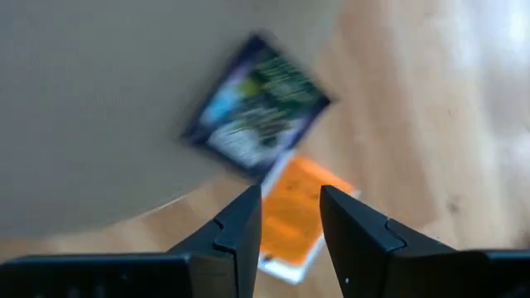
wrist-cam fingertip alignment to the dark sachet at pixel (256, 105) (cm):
1.9 to the left, then 2.4 up
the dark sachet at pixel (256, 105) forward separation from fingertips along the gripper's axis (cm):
6.4
